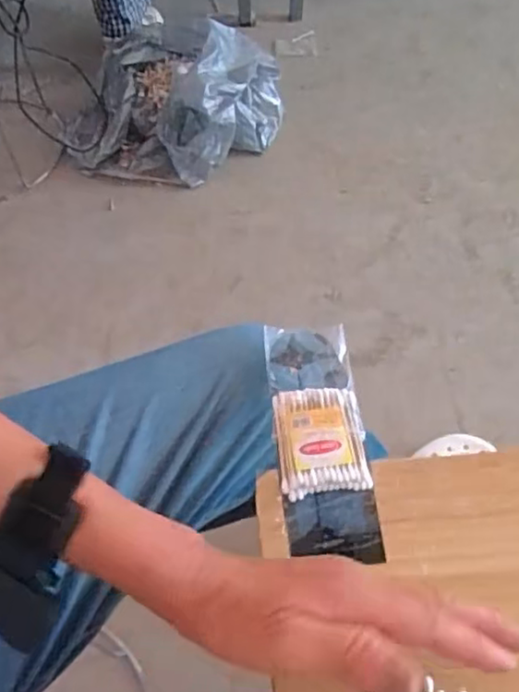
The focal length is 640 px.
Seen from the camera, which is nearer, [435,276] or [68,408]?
[68,408]

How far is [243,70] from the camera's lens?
1.283 meters

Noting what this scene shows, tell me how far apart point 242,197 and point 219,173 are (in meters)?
0.079

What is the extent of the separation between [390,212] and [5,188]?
80.4 cm

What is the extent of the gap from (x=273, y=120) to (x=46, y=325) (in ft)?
2.097

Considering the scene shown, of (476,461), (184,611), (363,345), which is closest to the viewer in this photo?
(184,611)

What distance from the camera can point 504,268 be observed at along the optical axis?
46.14 inches

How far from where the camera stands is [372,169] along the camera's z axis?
1.300 m

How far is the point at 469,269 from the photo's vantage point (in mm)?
1197

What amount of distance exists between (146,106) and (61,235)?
32.5 centimetres

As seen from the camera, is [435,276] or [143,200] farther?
[143,200]

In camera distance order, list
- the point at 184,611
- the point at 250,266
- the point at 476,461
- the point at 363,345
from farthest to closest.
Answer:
the point at 250,266 > the point at 363,345 > the point at 476,461 > the point at 184,611

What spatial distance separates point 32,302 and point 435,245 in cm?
76.8

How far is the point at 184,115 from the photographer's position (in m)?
1.247

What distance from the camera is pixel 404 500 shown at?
429 millimetres

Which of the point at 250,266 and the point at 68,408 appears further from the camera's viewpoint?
the point at 250,266

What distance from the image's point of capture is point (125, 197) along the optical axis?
4.179ft

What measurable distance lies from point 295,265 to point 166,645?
2.258ft

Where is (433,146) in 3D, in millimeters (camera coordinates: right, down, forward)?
(364, -417, 1324)

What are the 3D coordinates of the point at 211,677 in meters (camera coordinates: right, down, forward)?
(-0.059, 0.409, 0.800)

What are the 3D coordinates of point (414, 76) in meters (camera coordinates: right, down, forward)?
(0.354, -0.618, 1.444)

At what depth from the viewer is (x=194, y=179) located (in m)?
1.286

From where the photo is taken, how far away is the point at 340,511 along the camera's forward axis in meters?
0.424
